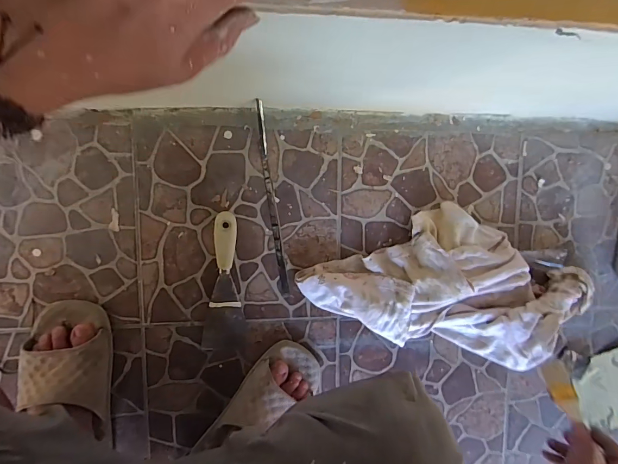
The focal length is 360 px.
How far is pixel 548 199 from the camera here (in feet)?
1.94

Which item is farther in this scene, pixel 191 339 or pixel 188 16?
pixel 191 339

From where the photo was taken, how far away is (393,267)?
55.7 cm

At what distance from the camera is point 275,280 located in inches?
21.71

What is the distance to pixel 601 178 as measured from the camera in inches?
23.52

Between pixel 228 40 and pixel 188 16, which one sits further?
pixel 228 40

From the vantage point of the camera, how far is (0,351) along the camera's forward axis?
1.672ft

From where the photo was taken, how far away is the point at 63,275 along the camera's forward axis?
0.51 meters

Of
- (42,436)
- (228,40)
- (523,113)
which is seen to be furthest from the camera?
(523,113)

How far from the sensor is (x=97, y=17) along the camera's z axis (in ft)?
0.52

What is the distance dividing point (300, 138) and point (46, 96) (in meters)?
0.39

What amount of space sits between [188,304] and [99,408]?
0.19m

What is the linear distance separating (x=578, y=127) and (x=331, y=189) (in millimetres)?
415

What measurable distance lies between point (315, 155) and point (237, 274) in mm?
215

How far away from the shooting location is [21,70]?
156 millimetres

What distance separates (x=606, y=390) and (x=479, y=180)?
459 mm

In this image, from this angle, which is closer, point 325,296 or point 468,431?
point 325,296

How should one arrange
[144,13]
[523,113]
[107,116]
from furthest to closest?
[523,113] > [107,116] > [144,13]

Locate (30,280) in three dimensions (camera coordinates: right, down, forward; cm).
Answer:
(-39.6, 6.9, 50.7)

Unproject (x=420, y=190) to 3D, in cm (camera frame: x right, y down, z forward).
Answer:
(17.6, -6.6, 56.6)

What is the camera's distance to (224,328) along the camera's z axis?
1.786 feet

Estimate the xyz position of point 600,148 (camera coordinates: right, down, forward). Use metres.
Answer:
(0.487, -0.140, 0.595)

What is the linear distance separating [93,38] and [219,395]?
20.69 inches
